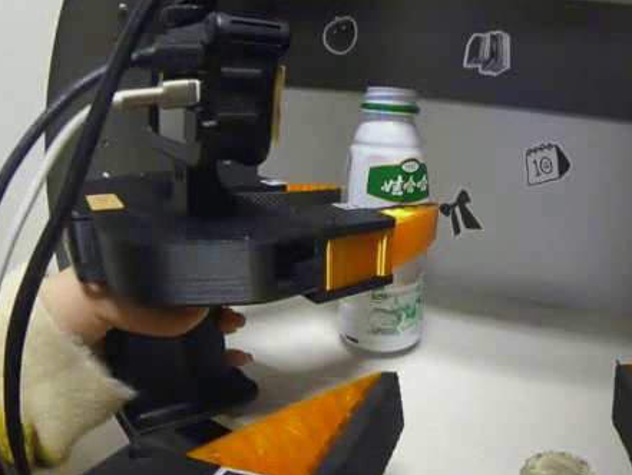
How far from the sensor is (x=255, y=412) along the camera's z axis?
0.27 meters

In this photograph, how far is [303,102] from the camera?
46.7 cm

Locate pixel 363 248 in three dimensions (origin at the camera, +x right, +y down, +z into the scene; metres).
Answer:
(0.023, 0.006, 0.228)

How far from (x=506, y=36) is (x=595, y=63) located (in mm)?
82

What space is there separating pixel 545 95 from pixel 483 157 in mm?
82

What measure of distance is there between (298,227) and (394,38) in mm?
283

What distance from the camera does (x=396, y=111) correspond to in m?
0.27

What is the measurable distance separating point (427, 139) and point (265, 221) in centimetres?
24.1

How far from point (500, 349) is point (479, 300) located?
0.09 m

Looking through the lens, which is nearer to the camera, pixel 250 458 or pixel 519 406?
pixel 250 458

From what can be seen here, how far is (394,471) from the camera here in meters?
0.22

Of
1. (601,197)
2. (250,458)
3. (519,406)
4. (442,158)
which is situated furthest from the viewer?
(442,158)

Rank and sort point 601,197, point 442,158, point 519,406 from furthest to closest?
point 442,158, point 601,197, point 519,406

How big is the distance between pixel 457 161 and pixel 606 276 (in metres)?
0.18

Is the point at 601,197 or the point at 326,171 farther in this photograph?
the point at 326,171

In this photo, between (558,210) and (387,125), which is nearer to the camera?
(387,125)

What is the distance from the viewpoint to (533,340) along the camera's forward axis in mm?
334

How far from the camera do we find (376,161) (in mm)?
273

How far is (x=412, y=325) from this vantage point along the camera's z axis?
327 mm

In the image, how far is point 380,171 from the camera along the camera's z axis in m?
0.27

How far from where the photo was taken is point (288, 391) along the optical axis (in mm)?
294

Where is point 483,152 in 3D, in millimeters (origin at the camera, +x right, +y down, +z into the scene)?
(144, -83, 370)

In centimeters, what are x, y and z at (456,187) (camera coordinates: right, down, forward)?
(12.6, -5.1, 39.5)
